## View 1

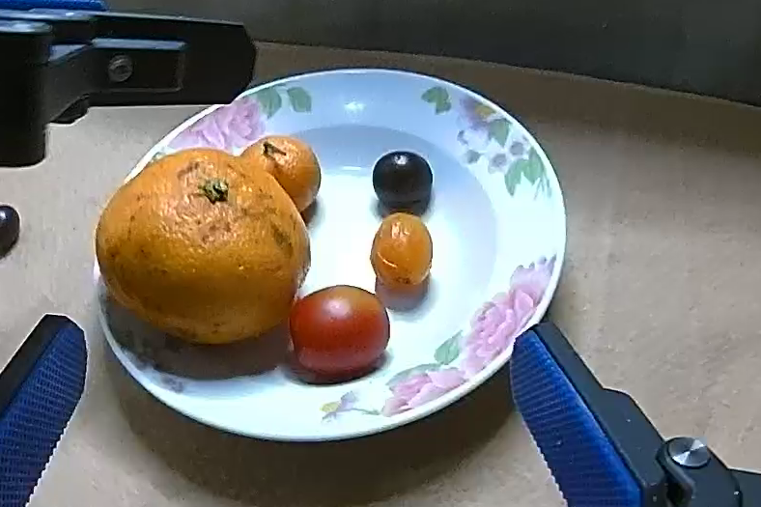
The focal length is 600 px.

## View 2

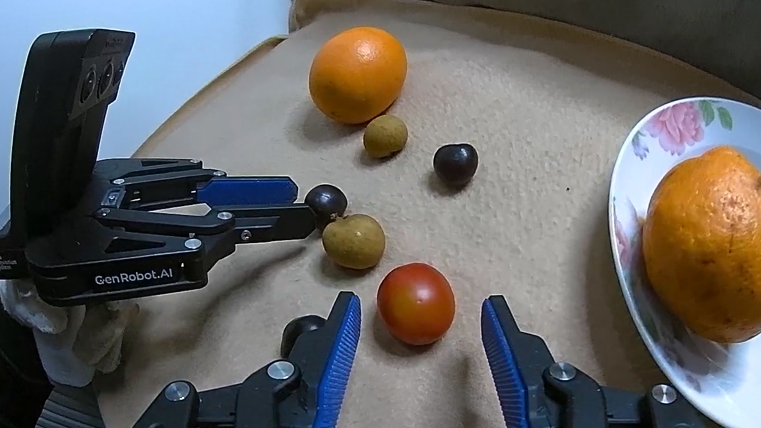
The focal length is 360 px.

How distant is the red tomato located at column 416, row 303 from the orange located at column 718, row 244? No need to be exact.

11 cm

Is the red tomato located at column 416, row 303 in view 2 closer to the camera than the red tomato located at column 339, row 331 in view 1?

yes

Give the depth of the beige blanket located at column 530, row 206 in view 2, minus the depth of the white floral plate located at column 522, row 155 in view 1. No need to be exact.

-5 cm

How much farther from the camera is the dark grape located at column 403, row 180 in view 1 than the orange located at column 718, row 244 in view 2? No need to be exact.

16 cm

